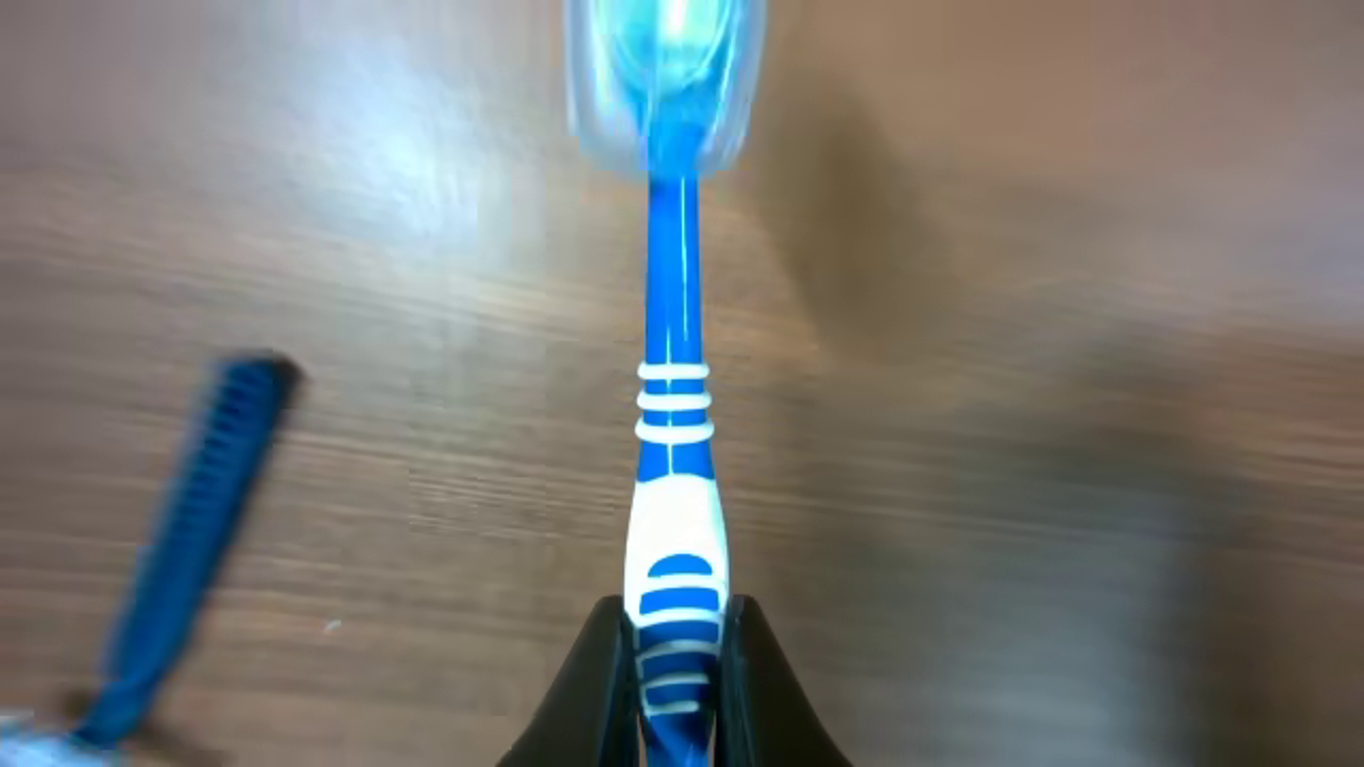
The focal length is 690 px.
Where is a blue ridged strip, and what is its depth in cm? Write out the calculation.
Location: (197, 512)
Endpoints: (153, 539), (222, 566)
Apparent size = √((222 - 153)² + (566 - 539)²) = 74 px
True size ≈ 1.8 cm
Distance = focal length × true size / apparent size = 690 × 1.8 / 74 = 16.8 cm
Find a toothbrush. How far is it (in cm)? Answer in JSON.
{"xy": [672, 405], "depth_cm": 8.5}
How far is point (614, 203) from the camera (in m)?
0.154
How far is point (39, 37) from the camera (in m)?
0.149
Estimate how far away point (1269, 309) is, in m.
0.157
